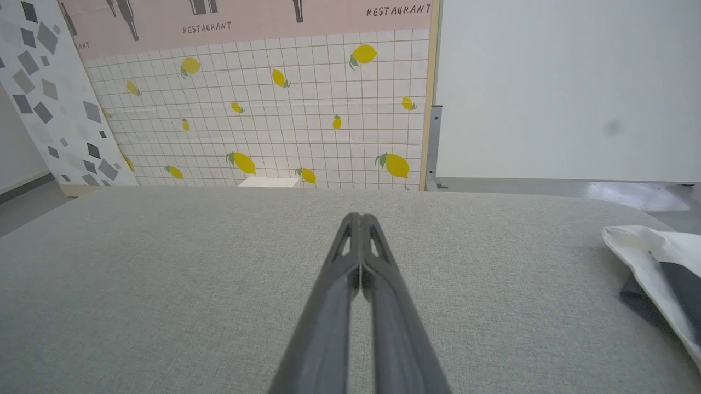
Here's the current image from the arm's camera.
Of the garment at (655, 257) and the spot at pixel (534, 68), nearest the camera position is the garment at (655, 257).
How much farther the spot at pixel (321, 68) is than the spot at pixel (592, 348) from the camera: 63.7 cm.
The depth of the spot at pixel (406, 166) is 93.9 cm.
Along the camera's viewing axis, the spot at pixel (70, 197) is 136.2 cm out.
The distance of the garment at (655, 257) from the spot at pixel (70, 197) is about 209.2 cm.
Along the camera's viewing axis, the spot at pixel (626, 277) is 25.8 cm out.
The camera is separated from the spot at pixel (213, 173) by 111.4 cm.
